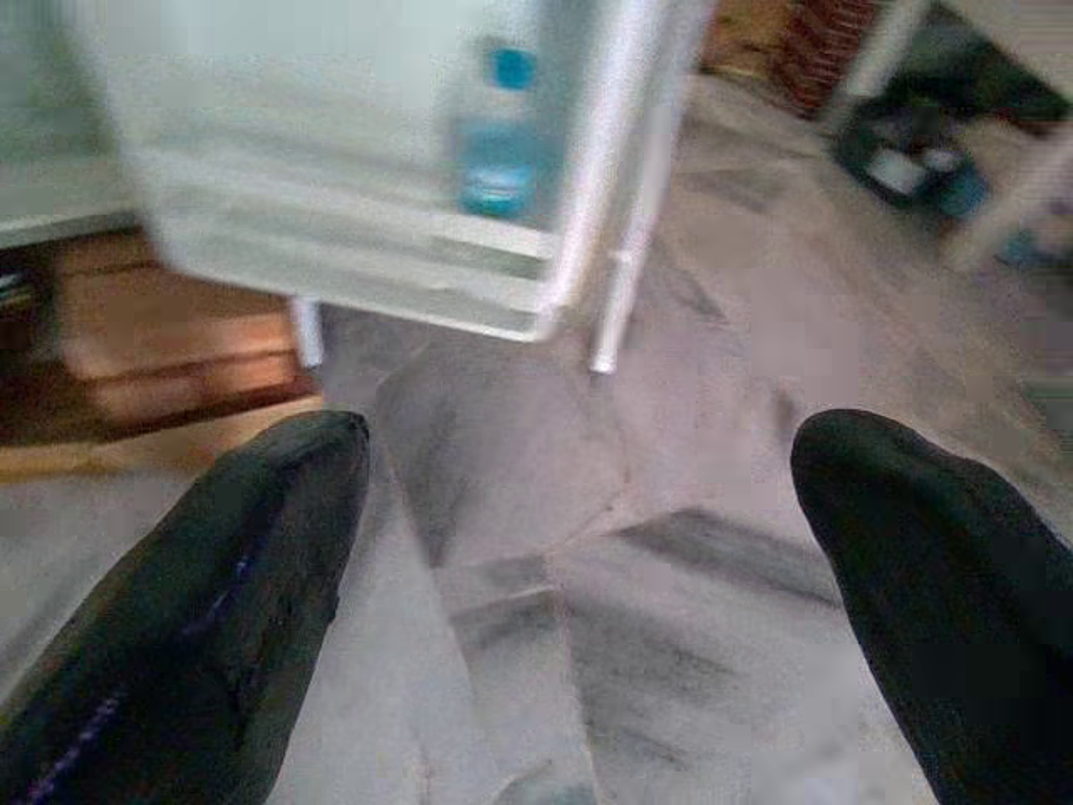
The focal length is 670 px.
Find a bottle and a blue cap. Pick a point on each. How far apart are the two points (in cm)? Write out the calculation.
Bottle: pixel (497, 138), depth ~ 51.1 cm
Blue cap: pixel (512, 66), depth ~ 47.0 cm
Difference in the image plane ~ 3.7 cm
Depth difference = 51.1 - 47.0 = 4.1 cm
Straight-line distance = sqrt(difference in the image plane**2 + depth difference**2) = sqrt(3.7**2 + 4.1**2) = 5.5 cm
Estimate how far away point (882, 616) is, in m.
0.079
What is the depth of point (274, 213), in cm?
56.9
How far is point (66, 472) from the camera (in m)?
0.811
